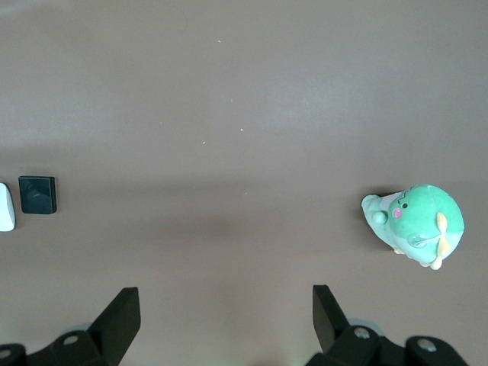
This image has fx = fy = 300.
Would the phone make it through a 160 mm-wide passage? Yep
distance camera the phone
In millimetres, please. The camera depth at the phone is 638 mm.
